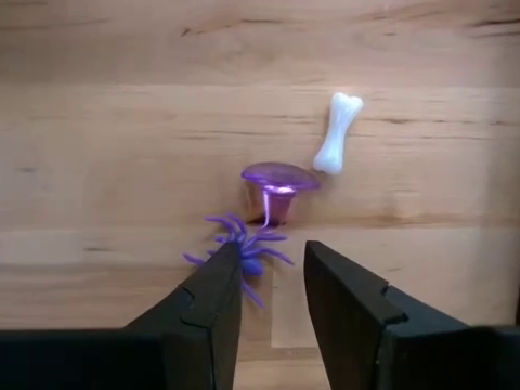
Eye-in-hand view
Query: Moving the purple spider toward the smooth whitish bone: is that a move to the left or to the right in this view?
Result: right
Query: The direction from the purple spider to the tiny purple trinket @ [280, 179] in the image: down or up?
Result: up
Query: If the purple spider were slid to the smooth whitish bone, which way would it move in the image, down or up?
Result: up
